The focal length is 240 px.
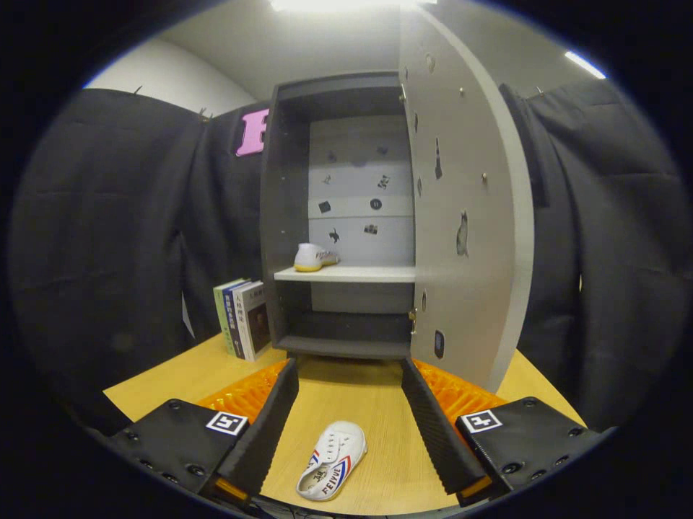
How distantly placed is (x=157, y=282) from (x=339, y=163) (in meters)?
0.91

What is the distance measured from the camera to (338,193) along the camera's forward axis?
2.419 ft

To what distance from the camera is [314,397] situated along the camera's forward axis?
1.416 ft

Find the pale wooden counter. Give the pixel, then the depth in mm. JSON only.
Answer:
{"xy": [349, 404], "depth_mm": 406}

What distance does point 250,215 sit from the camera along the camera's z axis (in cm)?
89.5

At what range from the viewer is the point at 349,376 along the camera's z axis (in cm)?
51.2

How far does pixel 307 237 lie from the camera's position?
28.90 inches

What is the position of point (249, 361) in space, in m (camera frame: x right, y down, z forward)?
(-0.281, 0.331, 0.577)

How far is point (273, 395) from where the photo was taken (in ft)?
0.32

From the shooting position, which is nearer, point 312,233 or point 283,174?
point 283,174

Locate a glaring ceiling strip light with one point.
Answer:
(349, 3)

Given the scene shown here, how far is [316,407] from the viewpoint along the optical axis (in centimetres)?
39.6

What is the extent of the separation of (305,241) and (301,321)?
0.28m

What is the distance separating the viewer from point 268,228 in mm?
507

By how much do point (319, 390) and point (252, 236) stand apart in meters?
0.70

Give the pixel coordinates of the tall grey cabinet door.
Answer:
[463,216]

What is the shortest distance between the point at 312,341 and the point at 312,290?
9.83 inches

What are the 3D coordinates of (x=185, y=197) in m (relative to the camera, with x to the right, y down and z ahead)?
(-0.788, -0.359, 0.930)

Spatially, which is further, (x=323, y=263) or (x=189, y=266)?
(x=189, y=266)

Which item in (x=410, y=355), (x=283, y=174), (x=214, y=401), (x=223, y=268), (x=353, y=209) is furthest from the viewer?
(x=223, y=268)
